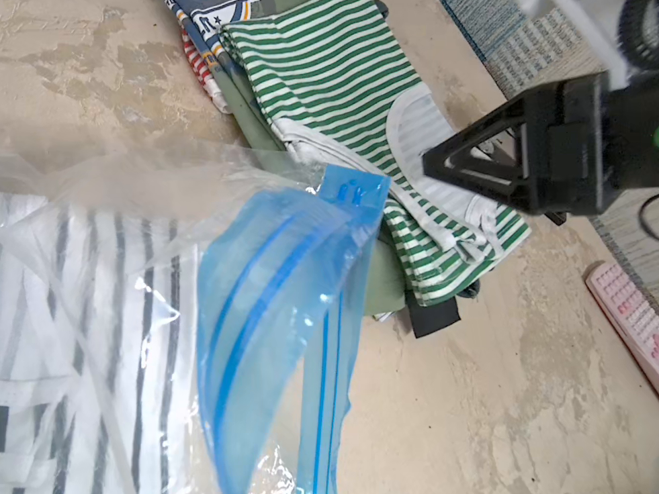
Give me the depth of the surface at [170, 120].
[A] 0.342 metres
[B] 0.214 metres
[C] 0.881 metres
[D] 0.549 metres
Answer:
[A] 0.342 metres
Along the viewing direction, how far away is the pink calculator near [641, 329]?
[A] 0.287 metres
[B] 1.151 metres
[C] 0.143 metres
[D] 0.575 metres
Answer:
[D] 0.575 metres
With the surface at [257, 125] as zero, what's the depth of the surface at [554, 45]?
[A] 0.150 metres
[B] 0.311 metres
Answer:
[B] 0.311 metres
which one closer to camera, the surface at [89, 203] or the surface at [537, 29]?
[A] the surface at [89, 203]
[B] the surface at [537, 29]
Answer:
[A] the surface at [89, 203]
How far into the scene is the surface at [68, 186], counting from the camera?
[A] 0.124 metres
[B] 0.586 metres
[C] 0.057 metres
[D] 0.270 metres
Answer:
[D] 0.270 metres
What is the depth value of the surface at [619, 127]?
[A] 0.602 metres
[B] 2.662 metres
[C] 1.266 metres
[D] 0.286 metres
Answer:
[D] 0.286 metres
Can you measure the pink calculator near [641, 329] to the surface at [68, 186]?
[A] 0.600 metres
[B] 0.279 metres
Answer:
[A] 0.600 metres
